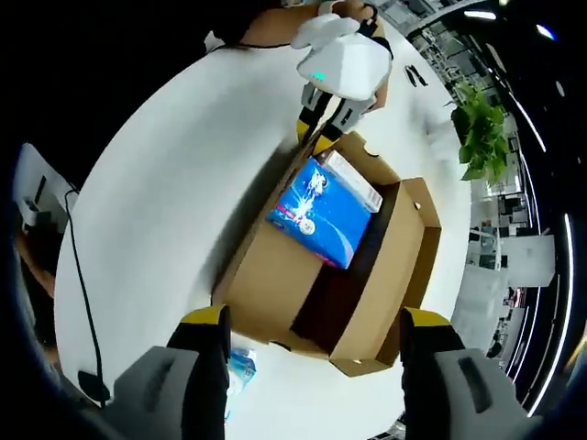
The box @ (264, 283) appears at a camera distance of 26.5 centimeters.
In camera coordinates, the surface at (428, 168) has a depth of 53.0 centimeters.
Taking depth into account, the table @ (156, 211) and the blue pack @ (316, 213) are 21.8 centimeters apart.
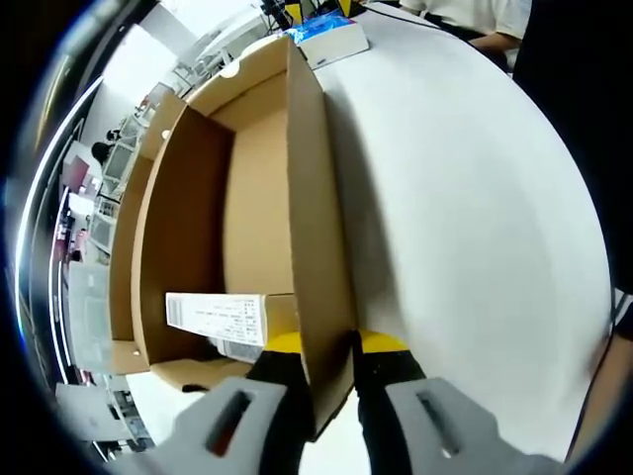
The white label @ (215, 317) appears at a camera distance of 11.1 centimeters.
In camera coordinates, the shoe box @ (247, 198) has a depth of 20.7 centimeters.
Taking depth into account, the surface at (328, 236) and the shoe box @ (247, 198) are 13.1 centimeters apart.
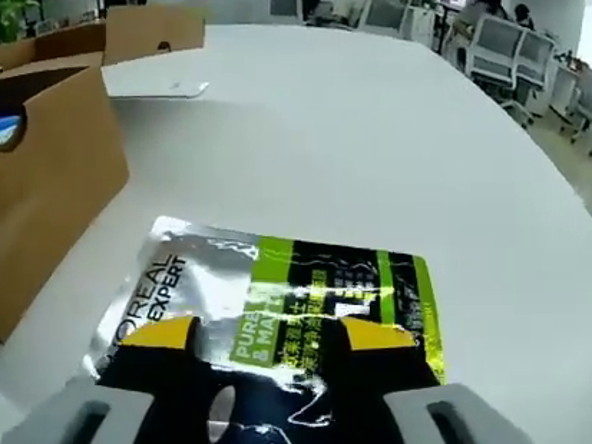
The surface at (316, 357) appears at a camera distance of 12.1 centimeters.
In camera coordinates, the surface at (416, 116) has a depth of 31.7 centimeters.
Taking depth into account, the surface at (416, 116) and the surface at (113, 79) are 44.6 centimeters apart.
